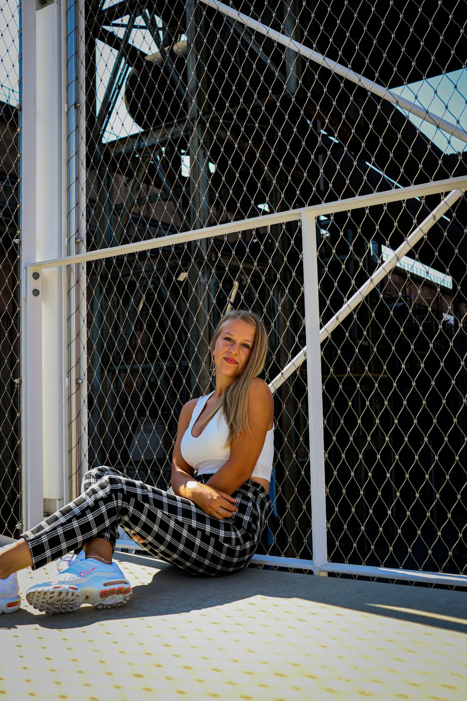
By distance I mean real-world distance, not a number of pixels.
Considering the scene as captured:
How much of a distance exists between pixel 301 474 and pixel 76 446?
3.75 meters

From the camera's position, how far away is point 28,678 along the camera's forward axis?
1205 millimetres

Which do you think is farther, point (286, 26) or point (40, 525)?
point (286, 26)

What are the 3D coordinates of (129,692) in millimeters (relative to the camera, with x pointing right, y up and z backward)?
(-182, -598, -1133)

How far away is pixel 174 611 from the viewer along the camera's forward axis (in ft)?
5.23

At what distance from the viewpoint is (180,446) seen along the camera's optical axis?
207 cm

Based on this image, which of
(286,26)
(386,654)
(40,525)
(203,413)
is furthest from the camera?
(286,26)

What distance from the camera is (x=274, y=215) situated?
2088mm

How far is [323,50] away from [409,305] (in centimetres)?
392

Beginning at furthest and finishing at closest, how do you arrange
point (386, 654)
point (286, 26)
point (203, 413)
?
point (286, 26) > point (203, 413) > point (386, 654)

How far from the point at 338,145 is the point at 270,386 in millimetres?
4206

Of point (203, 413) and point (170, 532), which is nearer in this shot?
point (170, 532)

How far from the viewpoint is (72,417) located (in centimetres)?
276

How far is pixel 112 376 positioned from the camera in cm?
620

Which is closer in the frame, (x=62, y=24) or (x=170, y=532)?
(x=170, y=532)

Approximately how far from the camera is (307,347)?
2.04 m

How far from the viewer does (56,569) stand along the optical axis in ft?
6.86

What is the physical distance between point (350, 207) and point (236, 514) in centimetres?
100

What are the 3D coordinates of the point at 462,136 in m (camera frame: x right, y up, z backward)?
(1.04, 0.97, -2.93)

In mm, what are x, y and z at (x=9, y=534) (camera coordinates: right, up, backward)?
(-1979, -1624, -5723)

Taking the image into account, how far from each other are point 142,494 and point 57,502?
1.07 meters

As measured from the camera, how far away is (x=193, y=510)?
1.78 m

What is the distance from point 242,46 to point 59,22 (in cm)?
246
